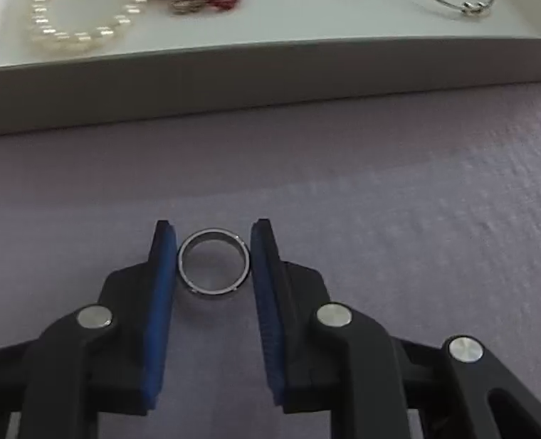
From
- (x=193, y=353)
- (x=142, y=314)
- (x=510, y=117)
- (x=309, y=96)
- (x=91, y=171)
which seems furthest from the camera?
(x=510, y=117)

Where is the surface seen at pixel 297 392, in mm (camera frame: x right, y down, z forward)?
(5, 30, 71)

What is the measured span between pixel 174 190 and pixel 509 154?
144 mm

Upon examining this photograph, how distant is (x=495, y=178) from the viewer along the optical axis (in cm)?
16.7

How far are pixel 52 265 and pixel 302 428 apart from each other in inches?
3.50

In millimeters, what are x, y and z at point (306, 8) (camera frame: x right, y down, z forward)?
(20, -102, 196)

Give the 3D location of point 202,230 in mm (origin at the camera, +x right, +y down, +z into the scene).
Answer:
(-20, 3, 131)

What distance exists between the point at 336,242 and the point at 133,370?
0.288ft

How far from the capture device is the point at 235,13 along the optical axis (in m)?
0.19

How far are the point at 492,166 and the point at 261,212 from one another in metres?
0.10

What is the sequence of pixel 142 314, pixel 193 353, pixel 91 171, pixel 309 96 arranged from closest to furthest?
pixel 142 314, pixel 193 353, pixel 91 171, pixel 309 96

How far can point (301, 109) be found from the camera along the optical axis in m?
0.17

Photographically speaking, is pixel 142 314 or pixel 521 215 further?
pixel 521 215

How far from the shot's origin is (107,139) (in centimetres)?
14.7

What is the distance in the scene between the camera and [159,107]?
0.15 m

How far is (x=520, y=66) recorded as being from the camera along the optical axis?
18.2cm

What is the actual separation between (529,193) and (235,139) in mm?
128

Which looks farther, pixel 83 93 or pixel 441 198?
pixel 441 198

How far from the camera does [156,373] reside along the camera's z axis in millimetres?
74

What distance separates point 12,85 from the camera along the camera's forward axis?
0.12 meters

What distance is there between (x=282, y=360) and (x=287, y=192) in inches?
3.20

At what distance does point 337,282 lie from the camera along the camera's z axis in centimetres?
13.8
